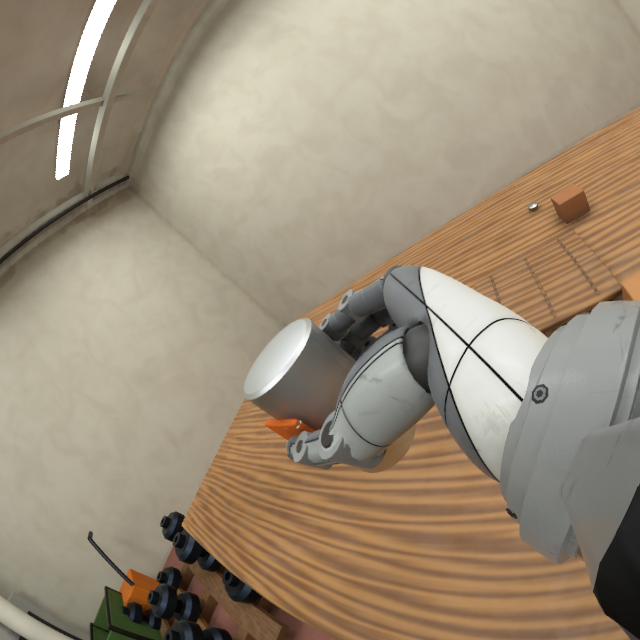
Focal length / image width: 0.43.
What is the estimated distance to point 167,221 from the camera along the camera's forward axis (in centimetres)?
384.1

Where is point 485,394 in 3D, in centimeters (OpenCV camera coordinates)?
(3.8, 1.7, 5.3)

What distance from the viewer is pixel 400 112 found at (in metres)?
2.062

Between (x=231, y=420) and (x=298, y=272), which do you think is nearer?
(x=231, y=420)

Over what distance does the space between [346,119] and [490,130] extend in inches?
57.57

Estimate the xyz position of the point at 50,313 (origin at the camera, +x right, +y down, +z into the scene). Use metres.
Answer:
(-3.274, -0.079, 2.190)

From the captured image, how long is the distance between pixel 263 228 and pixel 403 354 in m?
3.698

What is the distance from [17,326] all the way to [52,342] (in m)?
0.563

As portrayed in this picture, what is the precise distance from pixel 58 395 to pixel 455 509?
3.594m

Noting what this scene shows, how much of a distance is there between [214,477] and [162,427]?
8.359ft

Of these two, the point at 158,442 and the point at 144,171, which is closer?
the point at 158,442

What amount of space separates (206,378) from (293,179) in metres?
2.758

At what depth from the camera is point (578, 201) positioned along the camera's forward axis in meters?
0.346

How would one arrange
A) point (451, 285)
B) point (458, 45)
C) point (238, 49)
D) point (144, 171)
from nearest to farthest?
point (451, 285) < point (458, 45) < point (238, 49) < point (144, 171)

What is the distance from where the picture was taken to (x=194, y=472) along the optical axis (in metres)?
2.763

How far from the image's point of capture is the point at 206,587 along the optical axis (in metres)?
1.153

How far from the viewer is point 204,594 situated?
1156 millimetres

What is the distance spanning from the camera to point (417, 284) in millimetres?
101

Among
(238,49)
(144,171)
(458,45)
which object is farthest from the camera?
(144,171)

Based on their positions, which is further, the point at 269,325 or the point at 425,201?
the point at 269,325

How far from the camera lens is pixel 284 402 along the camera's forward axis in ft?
0.488

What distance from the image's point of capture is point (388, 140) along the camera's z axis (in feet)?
7.558

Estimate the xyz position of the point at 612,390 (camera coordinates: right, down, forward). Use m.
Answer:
(0.046, 0.011, 0.024)
